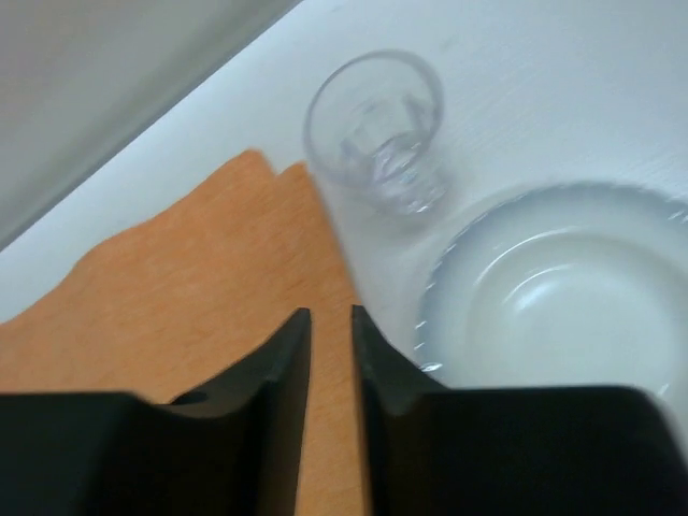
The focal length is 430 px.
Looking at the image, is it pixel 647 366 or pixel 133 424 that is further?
pixel 647 366

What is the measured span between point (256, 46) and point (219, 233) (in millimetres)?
190

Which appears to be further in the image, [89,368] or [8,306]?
[8,306]

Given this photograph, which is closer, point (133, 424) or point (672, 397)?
point (133, 424)

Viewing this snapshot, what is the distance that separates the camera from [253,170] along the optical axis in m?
0.360

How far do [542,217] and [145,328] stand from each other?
1.079 ft

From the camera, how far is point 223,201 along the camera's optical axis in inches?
14.51

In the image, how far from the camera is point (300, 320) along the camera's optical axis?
0.128 metres

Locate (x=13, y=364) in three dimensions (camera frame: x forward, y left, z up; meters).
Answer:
(0.445, 0.353, -0.110)

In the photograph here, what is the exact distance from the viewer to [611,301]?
0.800ft

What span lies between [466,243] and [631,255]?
9.6 cm

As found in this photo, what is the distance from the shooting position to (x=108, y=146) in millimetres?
472

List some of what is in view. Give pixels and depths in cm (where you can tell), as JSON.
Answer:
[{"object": "clear glass", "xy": [376, 130]}, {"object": "plate", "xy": [559, 301], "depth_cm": 25.9}]

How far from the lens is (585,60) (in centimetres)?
28.4

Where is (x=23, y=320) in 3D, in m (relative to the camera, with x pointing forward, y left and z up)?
(0.457, 0.351, -0.065)

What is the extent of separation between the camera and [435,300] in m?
0.293

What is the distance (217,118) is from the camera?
1.344 feet

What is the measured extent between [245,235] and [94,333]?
0.584ft
